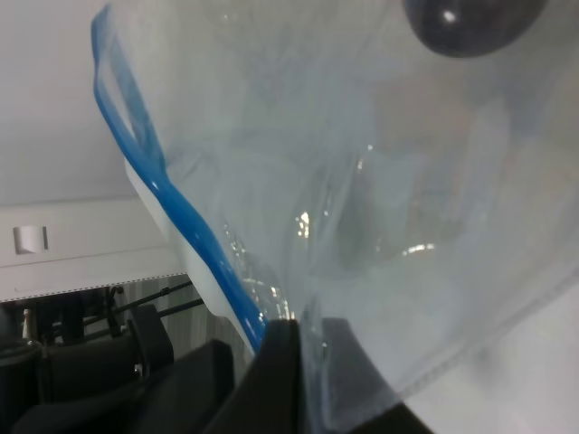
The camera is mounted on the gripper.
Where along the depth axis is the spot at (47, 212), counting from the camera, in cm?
Maybe 144.1 centimeters.

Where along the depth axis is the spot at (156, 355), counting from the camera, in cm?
Maybe 54.9 centimeters.

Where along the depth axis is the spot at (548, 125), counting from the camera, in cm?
Maybe 21.2 centimeters.

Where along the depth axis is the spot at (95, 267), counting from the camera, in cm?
Maybe 146.2 centimeters.

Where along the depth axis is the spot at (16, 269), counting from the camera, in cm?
Maybe 147.3 centimeters.

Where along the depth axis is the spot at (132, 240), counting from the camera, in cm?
Maybe 146.7 centimeters.

